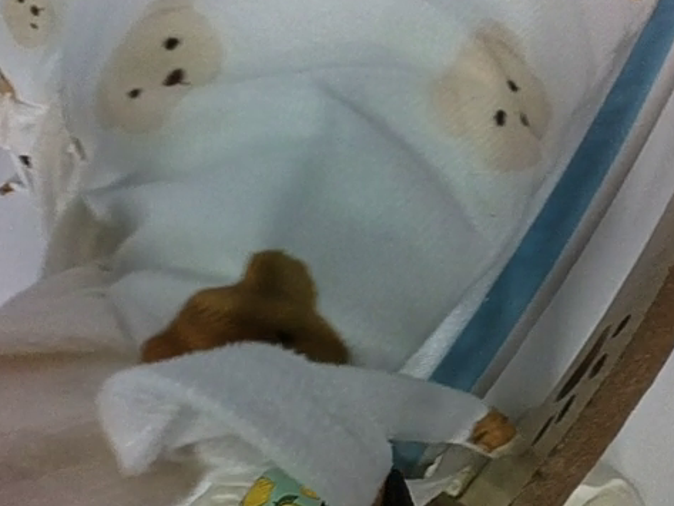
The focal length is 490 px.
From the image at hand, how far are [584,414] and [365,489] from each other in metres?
0.072

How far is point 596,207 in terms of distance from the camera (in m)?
0.169

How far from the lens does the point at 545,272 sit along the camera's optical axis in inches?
6.67

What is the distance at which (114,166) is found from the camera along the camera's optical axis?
111mm

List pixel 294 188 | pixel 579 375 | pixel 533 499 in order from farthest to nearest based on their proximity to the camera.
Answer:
1. pixel 579 375
2. pixel 533 499
3. pixel 294 188

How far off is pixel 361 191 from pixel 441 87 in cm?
2.8

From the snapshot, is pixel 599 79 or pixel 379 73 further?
pixel 599 79

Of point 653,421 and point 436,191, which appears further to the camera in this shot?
point 653,421

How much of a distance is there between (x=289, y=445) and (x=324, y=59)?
7.2cm

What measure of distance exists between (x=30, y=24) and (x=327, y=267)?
0.191 metres

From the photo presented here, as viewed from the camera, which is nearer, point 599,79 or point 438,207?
point 438,207

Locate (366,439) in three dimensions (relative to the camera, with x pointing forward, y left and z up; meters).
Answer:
(0.079, -0.005, -0.032)

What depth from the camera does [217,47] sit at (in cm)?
9.9

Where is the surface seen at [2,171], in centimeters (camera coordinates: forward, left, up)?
(48.6, 40.0, 9.3)

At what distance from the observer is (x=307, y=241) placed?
0.087m

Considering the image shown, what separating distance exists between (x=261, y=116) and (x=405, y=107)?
2.8 centimetres

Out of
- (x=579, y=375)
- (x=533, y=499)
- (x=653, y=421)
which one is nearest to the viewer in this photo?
(x=533, y=499)

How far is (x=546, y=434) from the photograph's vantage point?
0.448ft

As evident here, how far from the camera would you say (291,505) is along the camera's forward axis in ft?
0.784

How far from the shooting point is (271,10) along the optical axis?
0.097 metres

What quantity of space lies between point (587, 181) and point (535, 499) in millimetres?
117

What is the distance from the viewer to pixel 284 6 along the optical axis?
97mm

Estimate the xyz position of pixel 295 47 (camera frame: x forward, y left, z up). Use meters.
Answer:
(0.096, 0.009, 0.042)
